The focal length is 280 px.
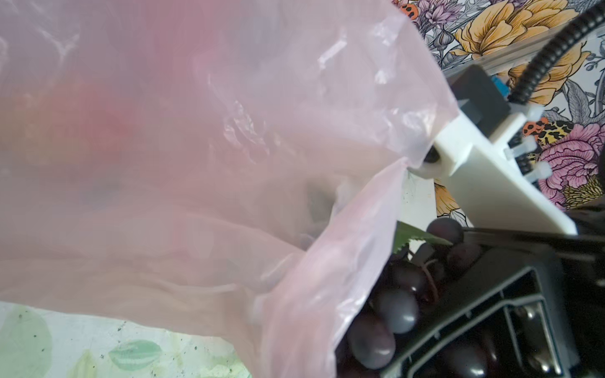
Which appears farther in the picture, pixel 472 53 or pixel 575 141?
pixel 472 53

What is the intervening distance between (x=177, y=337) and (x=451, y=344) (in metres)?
0.21

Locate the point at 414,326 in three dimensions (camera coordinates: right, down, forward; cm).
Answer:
(4.7, 5.5, 12.1)

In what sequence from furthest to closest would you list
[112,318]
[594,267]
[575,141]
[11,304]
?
[575,141], [112,318], [11,304], [594,267]

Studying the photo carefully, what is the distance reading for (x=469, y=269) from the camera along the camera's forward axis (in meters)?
0.13

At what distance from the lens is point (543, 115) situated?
2.346 feet

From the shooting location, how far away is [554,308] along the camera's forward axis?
115mm

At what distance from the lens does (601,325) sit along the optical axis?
4.41 inches

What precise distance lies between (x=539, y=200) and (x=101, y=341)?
0.28 metres

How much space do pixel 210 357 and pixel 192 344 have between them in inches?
0.91

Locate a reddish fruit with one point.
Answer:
(71, 124)

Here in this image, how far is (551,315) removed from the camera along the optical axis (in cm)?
11.4

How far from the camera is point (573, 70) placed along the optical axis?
2.266 ft

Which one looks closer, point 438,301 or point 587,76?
point 438,301

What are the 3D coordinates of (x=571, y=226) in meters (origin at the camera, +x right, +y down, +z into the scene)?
(0.123, 0.016, 0.131)

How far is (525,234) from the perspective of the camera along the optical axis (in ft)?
0.44

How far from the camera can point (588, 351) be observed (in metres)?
0.12

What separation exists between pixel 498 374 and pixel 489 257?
0.05 m
